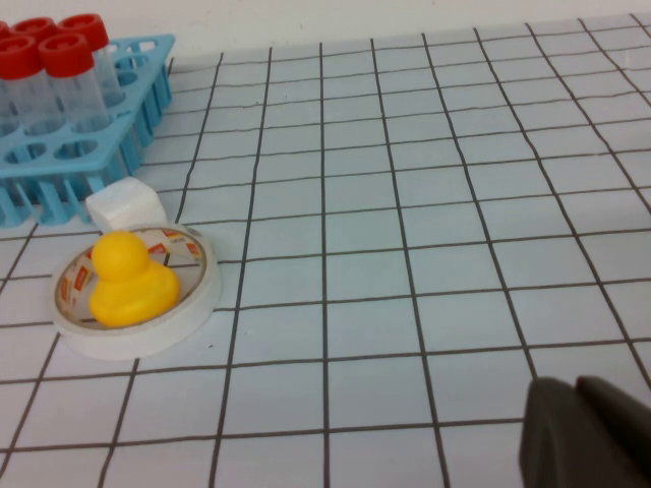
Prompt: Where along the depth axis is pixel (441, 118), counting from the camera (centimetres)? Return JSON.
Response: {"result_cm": 45.0}

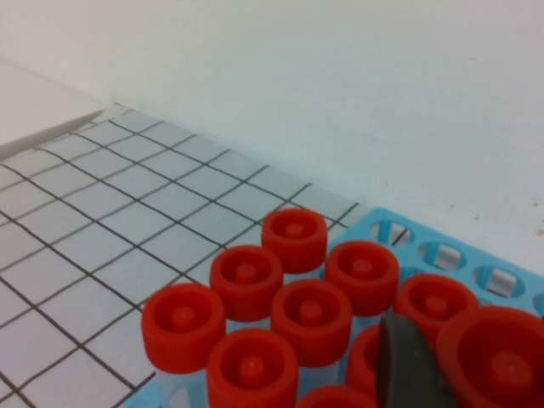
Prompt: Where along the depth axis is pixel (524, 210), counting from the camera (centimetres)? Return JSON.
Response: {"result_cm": 32.3}

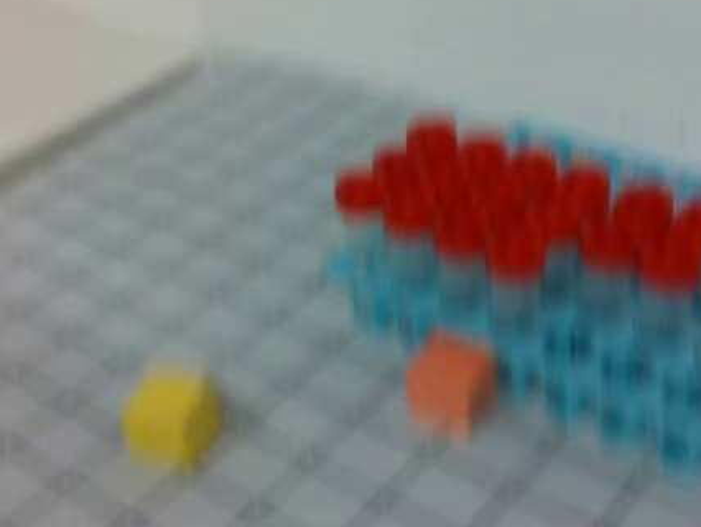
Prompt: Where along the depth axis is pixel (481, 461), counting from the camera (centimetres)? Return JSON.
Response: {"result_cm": 47.4}

